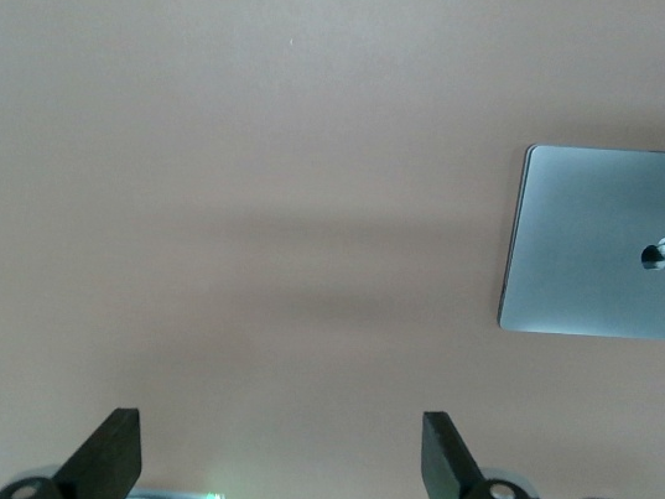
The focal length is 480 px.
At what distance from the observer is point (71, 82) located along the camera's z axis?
18.87 inches

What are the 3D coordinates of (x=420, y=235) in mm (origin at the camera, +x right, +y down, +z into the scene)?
(96, -15, 531)

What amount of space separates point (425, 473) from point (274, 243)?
0.400 metres

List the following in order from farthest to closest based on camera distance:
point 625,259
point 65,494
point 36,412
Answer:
point 36,412
point 625,259
point 65,494

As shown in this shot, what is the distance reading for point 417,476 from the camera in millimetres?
624

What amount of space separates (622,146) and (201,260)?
466mm

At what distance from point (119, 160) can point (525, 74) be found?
43.0 centimetres

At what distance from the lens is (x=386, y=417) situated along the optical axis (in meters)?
0.599

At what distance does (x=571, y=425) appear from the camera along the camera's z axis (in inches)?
23.74

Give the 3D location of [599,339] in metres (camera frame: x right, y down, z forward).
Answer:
(0.311, 0.105, 0.569)

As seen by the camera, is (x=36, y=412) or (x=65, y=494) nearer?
(x=65, y=494)

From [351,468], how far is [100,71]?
0.552m

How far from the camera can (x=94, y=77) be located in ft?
1.569

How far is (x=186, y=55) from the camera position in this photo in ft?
1.552

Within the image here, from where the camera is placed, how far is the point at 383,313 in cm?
55.8

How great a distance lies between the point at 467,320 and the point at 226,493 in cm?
39.0

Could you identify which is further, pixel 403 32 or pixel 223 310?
pixel 223 310

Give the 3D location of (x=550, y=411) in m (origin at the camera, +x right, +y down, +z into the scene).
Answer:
(0.265, 0.198, 0.597)

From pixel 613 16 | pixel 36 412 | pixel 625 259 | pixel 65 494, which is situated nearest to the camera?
pixel 65 494

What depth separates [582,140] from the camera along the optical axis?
502mm

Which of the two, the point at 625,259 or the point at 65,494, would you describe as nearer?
the point at 65,494

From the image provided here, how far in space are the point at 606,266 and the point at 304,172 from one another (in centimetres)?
34.7

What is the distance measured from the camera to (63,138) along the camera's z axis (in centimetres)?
49.6
